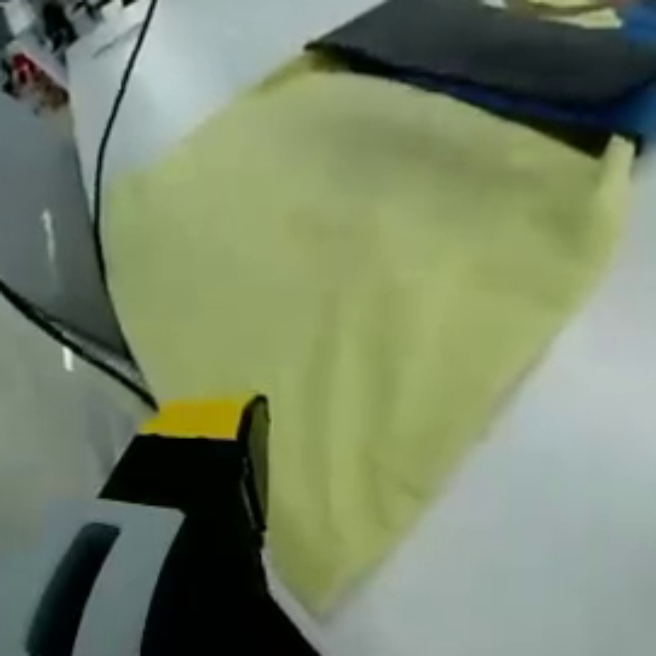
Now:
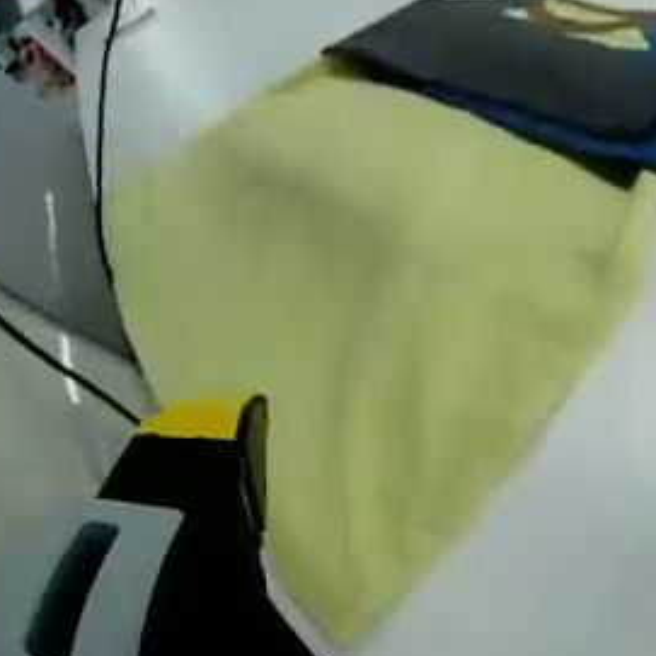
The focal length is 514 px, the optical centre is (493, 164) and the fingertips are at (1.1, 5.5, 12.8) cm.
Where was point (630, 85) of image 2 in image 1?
[602, 61]
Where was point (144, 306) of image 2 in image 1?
[138, 305]
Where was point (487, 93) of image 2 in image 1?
[463, 76]
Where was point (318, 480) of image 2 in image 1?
[301, 452]
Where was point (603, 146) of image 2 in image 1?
[574, 117]
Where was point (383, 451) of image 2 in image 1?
[363, 420]
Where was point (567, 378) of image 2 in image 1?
[539, 343]
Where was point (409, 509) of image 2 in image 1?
[387, 475]
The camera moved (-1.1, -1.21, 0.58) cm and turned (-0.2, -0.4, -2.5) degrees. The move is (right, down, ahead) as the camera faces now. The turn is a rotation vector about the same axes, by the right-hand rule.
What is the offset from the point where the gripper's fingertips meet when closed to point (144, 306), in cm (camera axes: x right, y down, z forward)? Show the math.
Match in image 1: (138, 305)
Lens distortion: too large to triangulate
Depth: about 23.4 cm
Right of the camera: about -19.8 cm
Down from the camera: about 8.1 cm
From the fingertips = (right, down, depth) - fingertips = (-19.8, 8.1, 23.4) - (1.1, 5.5, 12.8) = (-20.9, 2.6, 10.6) cm
Is that point where the fingertips would close? no
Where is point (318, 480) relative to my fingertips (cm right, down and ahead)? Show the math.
Match in image 1: (301, 452)
Lens distortion: too large to triangulate
Depth: about 15.0 cm
Right of the camera: about -6.2 cm
Down from the camera: about 11.3 cm
From the fingertips = (right, down, depth) - fingertips = (-6.2, 11.3, 15.0) - (1.1, 5.5, 12.8) = (-7.3, 5.8, 2.2) cm
Is that point where the fingertips would close? no
